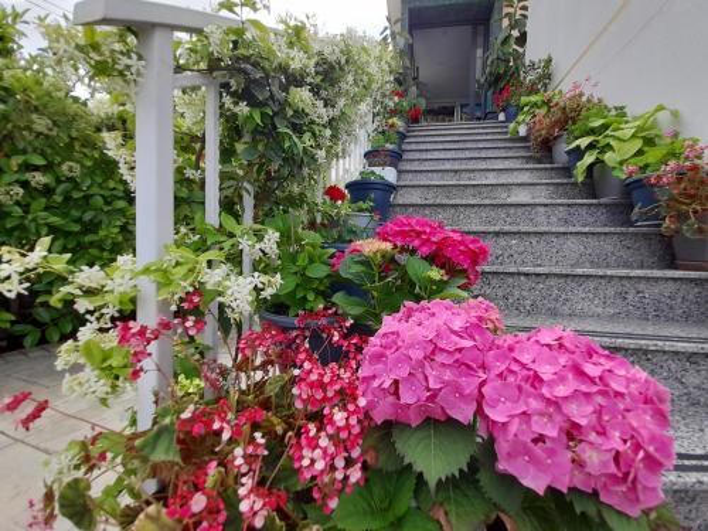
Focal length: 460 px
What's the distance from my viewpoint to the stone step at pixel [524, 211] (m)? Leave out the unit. 2.30
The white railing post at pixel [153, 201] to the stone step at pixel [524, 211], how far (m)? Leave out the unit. 1.86
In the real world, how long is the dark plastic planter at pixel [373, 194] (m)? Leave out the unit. 0.24
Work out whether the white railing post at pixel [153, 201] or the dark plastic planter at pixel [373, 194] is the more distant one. dark plastic planter
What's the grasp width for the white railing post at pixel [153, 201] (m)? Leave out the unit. 0.07
